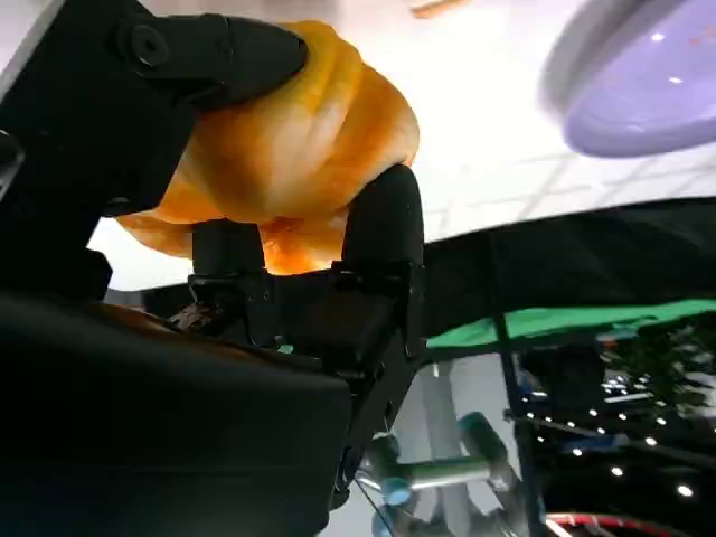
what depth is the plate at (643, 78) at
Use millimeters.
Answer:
245
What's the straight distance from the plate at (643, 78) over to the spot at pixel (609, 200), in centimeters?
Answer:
26.9
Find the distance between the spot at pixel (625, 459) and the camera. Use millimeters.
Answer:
4466
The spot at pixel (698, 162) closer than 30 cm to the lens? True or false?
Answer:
false
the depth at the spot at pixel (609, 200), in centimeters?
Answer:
48.4
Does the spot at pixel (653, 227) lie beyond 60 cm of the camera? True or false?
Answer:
true
